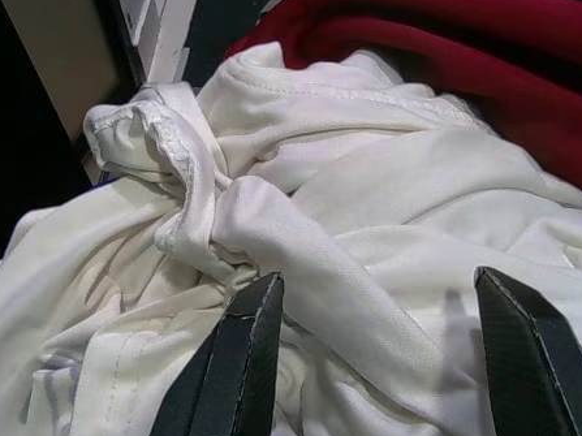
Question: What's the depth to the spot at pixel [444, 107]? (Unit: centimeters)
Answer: approximately 16.9 cm

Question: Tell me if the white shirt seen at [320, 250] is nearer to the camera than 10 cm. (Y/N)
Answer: N

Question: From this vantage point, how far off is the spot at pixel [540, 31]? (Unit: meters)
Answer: approximately 0.156 m

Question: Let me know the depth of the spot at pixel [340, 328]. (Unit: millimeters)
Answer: approximately 122 mm

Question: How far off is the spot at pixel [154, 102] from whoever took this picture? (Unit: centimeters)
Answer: approximately 18.6 cm

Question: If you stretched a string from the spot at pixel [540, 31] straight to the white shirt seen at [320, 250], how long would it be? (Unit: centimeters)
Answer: approximately 9.8 cm

